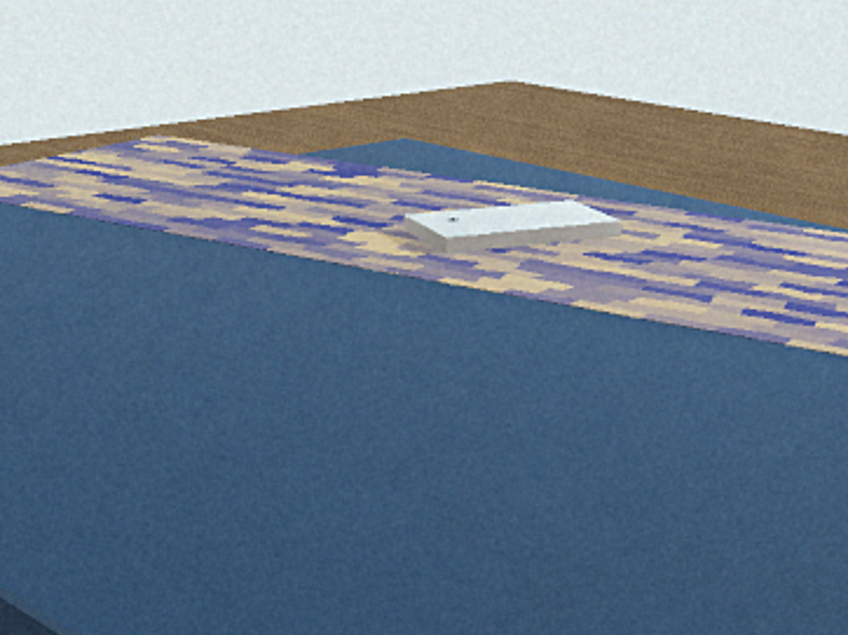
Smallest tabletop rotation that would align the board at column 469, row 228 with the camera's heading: 67 degrees
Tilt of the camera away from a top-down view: 74 degrees
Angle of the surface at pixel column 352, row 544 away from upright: 90 degrees
